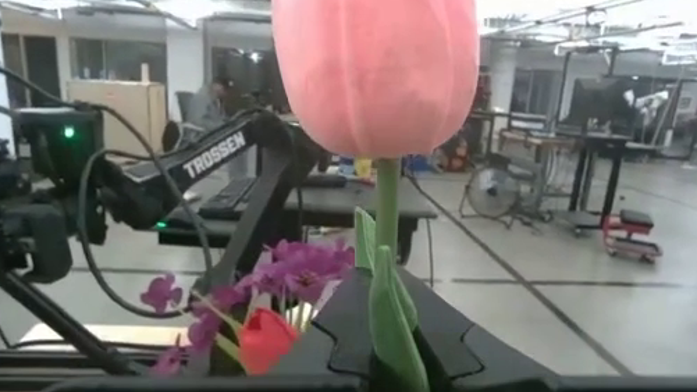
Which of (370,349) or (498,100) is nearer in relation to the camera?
(370,349)

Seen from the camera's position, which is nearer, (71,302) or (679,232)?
(71,302)

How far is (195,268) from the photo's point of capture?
10.273 feet

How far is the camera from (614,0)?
466.9 cm

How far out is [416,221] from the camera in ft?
4.021

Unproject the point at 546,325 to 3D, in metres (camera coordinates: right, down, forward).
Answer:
(1.171, 0.773, 2.684)

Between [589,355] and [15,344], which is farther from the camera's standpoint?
[589,355]

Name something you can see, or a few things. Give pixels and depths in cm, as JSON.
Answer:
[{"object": "pink tulip", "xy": [373, 50], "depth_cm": 7.6}]

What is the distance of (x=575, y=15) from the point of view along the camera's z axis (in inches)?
189.18

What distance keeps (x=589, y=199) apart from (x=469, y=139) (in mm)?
1446

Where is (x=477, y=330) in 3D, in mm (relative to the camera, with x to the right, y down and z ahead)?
(21, 22, 72)

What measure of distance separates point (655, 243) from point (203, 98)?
459.5 centimetres

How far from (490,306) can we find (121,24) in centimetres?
450.9

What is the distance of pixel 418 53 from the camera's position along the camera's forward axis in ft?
0.252

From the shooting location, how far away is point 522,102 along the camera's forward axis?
510.2 cm

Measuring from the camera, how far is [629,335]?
264.5 cm

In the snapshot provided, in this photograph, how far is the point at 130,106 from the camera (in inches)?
186.77

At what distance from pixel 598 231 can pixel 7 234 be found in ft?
16.245
